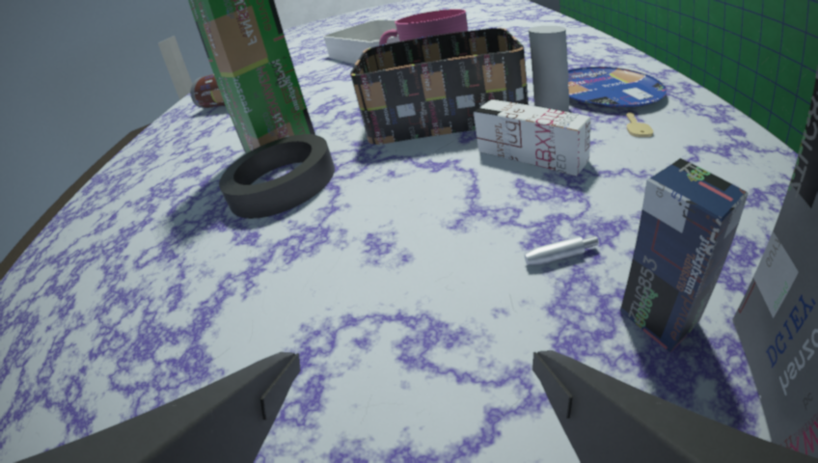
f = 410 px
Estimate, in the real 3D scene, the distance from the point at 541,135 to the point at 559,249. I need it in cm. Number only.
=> 10.5
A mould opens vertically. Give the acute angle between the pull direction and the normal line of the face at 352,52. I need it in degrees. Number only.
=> 90
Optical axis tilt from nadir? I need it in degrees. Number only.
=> 53
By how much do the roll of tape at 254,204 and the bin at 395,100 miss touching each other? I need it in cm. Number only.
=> 4.2
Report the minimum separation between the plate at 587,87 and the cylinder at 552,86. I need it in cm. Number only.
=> 0.4
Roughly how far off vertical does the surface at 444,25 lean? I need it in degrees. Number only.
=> 1
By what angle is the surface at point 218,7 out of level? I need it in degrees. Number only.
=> 90
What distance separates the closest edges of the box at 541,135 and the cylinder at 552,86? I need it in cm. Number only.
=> 6.4
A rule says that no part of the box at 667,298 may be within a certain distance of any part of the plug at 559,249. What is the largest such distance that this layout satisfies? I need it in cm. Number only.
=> 3.9
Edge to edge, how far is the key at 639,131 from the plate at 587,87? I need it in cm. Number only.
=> 0.7
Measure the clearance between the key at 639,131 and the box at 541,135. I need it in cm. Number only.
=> 6.4
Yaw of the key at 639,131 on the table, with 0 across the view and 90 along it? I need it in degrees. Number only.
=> 79
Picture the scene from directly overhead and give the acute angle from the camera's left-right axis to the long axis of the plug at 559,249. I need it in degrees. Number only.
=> 7
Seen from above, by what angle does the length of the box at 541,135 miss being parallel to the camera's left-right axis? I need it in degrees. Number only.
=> 42
